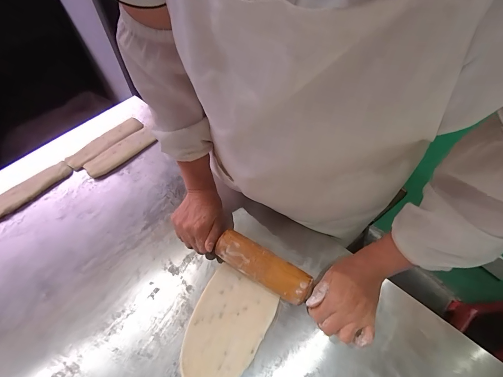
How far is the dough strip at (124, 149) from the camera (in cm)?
63.7
